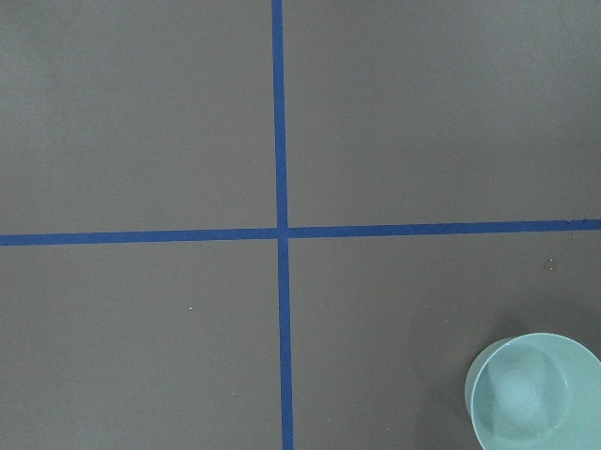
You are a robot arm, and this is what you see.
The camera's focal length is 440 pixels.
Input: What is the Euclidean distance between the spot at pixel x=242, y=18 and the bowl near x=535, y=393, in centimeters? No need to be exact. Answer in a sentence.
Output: My estimate is 45 centimeters.
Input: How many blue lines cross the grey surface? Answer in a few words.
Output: Two blue lines
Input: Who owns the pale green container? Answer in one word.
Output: Unknown
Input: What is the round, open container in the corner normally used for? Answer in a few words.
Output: Holding food or drink
